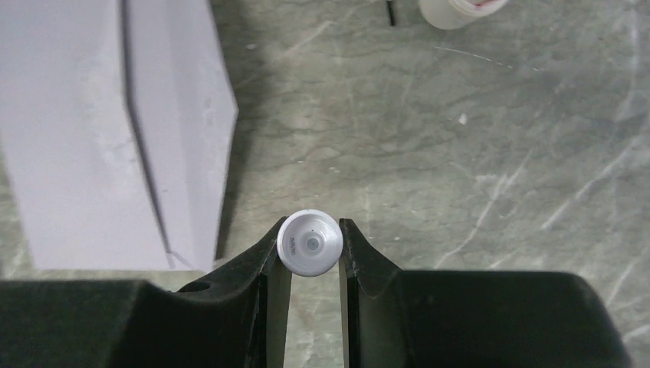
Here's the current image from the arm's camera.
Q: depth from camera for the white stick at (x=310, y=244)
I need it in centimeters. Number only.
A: 11.4
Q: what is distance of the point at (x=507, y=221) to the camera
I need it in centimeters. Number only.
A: 22.8
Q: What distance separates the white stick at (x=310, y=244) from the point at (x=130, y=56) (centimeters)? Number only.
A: 16.1
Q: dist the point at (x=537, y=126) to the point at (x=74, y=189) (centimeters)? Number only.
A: 29.8
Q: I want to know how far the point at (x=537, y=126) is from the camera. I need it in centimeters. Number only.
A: 21.0
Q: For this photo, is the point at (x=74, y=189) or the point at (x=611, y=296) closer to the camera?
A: point at (x=74, y=189)
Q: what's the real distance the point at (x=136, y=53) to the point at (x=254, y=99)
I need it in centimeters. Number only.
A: 7.0
